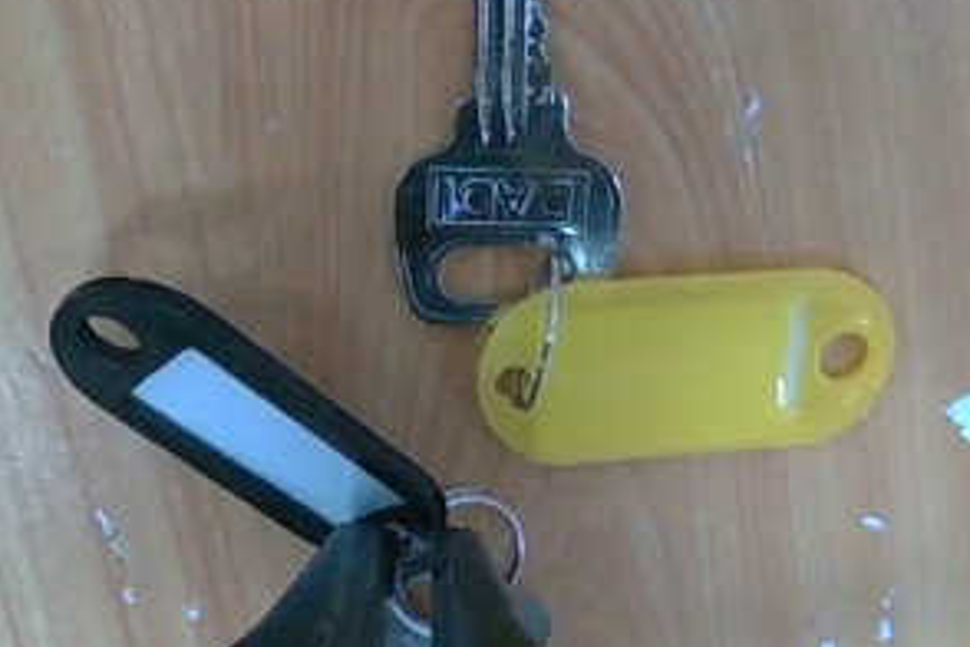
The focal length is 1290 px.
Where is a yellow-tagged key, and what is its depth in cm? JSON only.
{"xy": [645, 368], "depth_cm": 14.6}
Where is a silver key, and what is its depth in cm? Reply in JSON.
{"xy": [513, 183], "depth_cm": 13.9}
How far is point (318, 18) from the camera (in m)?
0.13
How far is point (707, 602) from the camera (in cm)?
16.1
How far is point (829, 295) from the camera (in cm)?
14.6
